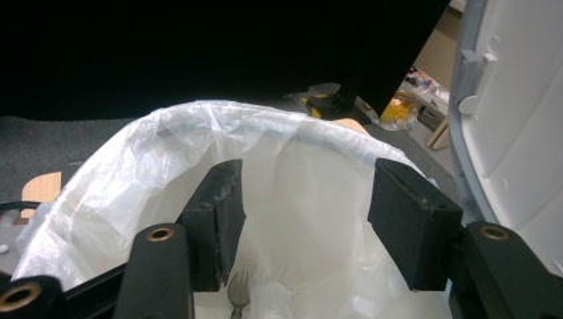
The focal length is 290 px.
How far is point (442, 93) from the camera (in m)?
1.922
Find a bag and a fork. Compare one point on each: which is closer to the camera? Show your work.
Bag: pixel (133, 173), depth ≈ 16.3 cm
Fork: pixel (238, 293), depth ≈ 30.4 cm
Depths: 16.3 < 30.4
Answer: bag
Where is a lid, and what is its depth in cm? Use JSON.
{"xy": [517, 100], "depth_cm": 13.8}
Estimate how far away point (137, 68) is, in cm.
112.7
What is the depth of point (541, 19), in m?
0.125
